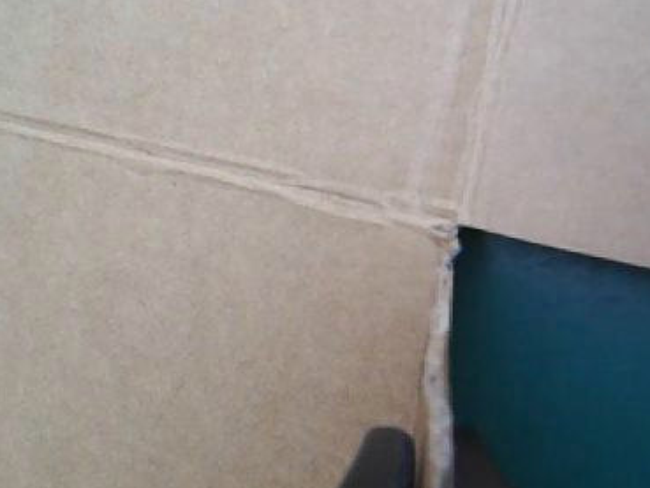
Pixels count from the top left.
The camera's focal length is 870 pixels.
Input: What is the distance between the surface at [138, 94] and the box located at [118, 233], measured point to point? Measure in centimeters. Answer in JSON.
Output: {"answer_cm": 3.1}
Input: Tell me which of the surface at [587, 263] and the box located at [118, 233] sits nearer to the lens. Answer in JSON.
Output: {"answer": "surface at [587, 263]"}
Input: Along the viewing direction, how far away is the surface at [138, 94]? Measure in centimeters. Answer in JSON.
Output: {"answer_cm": 20.0}
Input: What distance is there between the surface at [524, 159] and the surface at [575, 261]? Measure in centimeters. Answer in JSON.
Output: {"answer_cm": 2.3}
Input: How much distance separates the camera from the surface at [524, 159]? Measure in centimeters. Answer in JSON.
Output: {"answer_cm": 16.9}
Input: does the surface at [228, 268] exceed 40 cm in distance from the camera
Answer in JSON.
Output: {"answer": false}
